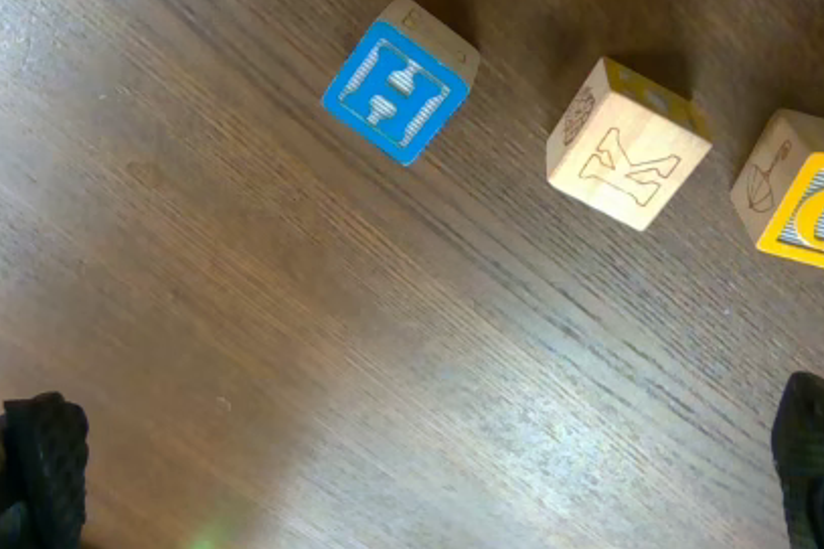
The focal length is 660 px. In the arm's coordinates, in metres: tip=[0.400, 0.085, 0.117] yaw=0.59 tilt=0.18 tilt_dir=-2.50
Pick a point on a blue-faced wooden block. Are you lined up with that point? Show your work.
Blue-faced wooden block: pixel (401, 84)
Spot straight below the gripper: (480, 126)
Gap right in the picture: about -0.018 m
Gap up in the picture: about 0.022 m
Picture right, in the arm's axes = (cos(yaw), sin(yaw)) = (cos(0.59), sin(0.59)) = (0.831, 0.556)
Picture up, in the arm's axes = (-sin(yaw), cos(yaw)) = (-0.556, 0.831)
Move = gap right * picture right + gap up * picture up = -0.018 * (0.831, 0.556) + 0.022 * (-0.556, 0.831) = (-0.027, 0.008) m
New position = tip + move = (0.400, 0.085) + (-0.027, 0.008) = (0.373, 0.093) m
Length of the move = sqrt((-0.027)^2 + 0.008^2) = 0.028 m
Lined up (within 0.02 m)? 0.028 >= 0.02, so no
